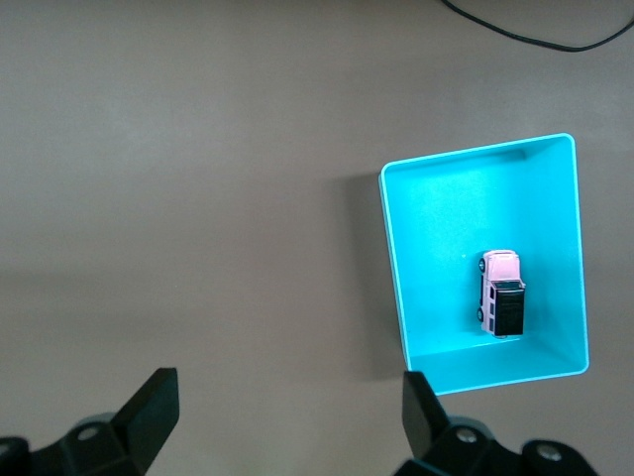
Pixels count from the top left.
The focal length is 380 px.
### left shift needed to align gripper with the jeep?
No.

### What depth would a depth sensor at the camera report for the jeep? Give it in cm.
51.9

